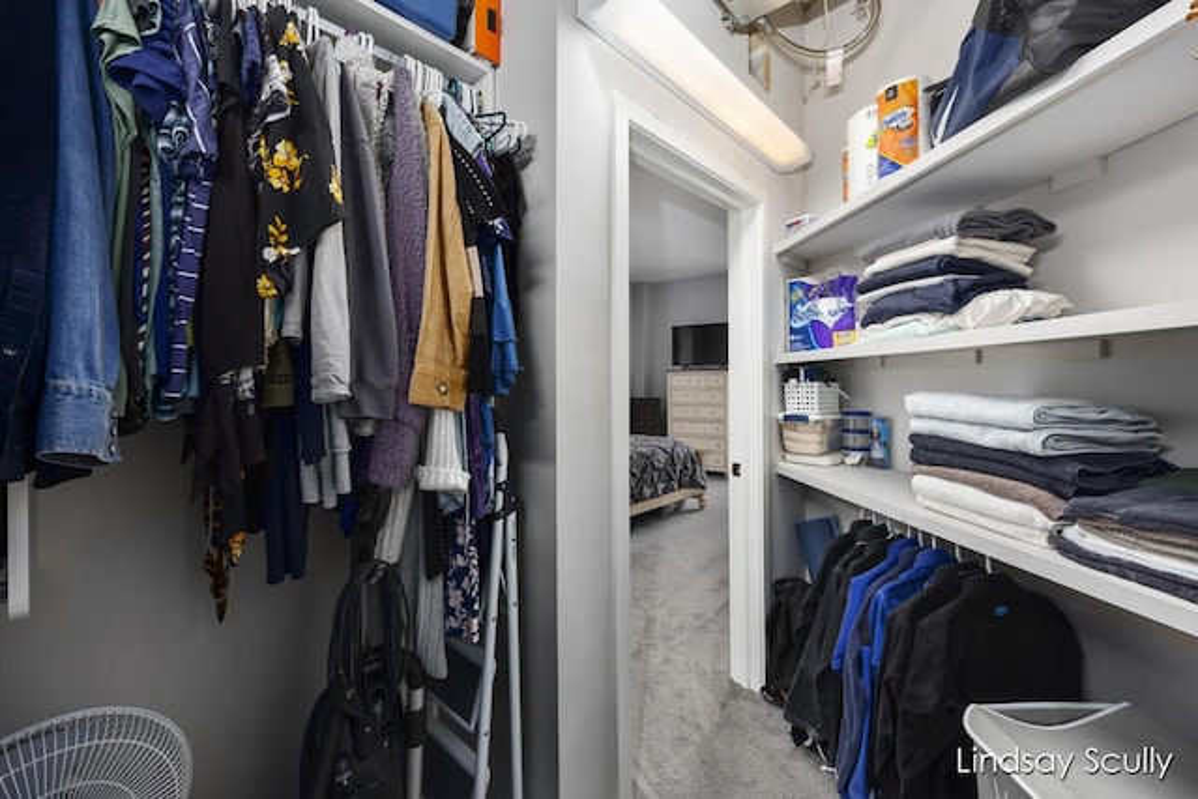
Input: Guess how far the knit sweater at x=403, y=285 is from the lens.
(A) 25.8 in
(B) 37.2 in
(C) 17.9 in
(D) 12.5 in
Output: (B) 37.2 in
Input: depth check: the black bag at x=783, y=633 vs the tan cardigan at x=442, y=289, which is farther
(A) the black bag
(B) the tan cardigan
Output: (A) the black bag
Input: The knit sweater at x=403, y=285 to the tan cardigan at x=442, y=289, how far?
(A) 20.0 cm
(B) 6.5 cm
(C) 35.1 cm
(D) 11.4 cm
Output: (B) 6.5 cm
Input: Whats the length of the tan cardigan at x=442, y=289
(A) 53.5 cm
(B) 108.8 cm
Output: (A) 53.5 cm
